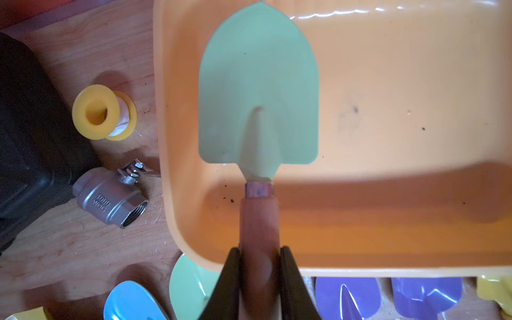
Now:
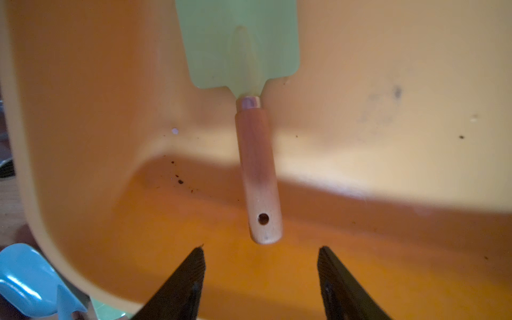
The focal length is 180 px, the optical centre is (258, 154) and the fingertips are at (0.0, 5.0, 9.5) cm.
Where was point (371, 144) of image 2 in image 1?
[351, 144]
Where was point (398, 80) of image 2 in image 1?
[354, 102]
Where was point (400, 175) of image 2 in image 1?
[379, 158]
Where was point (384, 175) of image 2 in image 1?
[368, 161]
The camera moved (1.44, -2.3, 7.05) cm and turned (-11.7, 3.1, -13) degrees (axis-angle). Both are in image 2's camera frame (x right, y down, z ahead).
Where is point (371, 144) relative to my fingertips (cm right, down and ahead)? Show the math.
Same point in image 1: (351, 144)
Lens distortion: small
Corrected for the turn = (351, 144) rotated by (11.7, -3.1, 13) degrees = (345, 128)
Disparity in x = 345 - 371 = -26 px
Pixels from centre = 345 - 258 = 87 px
Depth = (focal length * move right - pixels from centre * move ahead) / disparity = (180 * 1.44 - 87 * 7.05) / (-26) = (259.2 - 613.35) / (-26) = -354.15 / (-26) = 13.6 cm
Right of the camera = (x - centre x) * depth / focal length = (371 - 258) * 13.6 / 180 = 8.5 cm
Down from the camera = (y - centre y) * depth / focal length = (144 - 154) * 13.6 / 180 = -0.8 cm
Offset = (right, down, depth) - fingertips = (8.5, -0.8, 13.6) - (0.0, 5.0, 9.5) = (8.5, -5.8, 4.1) cm
Between the fingers? no
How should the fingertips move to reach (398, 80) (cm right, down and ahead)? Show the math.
Same point in image 1: (354, 102)
Lens distortion: small, but non-square pixels can throw off triangulation
Depth by eye ~ 12.1 cm
Right of the camera ~ 9.4 cm
Down from the camera ~ -4.7 cm
Offset = (right, down, depth) - fingertips = (9.4, -4.7, 12.1) - (0.0, 5.0, 9.5) = (9.4, -9.7, 2.6) cm
Between the fingers? no
